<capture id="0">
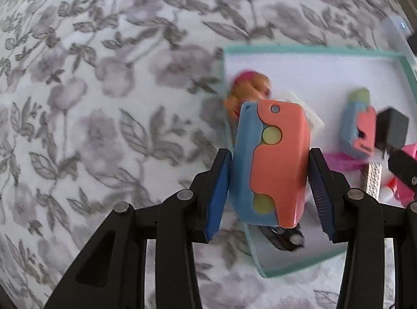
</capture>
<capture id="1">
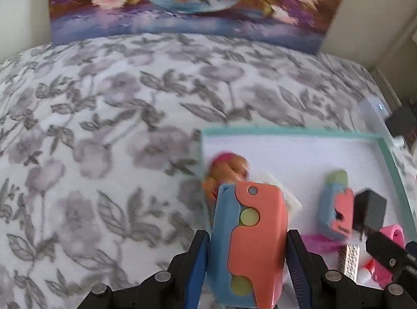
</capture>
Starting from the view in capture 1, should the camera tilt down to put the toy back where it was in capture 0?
yes
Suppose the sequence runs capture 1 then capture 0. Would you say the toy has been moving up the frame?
yes
